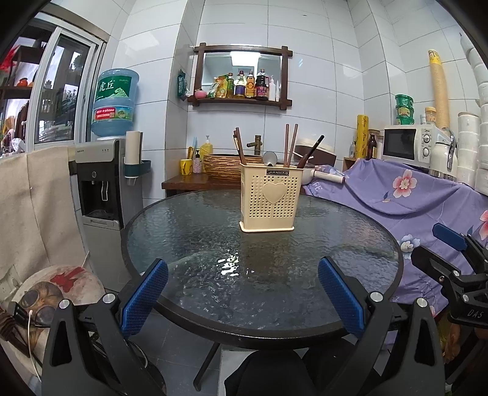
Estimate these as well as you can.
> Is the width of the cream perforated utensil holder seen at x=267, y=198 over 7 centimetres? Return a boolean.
True
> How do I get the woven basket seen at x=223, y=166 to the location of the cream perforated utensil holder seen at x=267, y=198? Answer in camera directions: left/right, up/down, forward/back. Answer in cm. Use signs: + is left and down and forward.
(-16.5, 19.3, -57.0)
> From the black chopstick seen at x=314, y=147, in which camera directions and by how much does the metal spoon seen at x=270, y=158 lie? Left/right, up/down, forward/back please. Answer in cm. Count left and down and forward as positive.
(9.9, 1.9, 4.8)
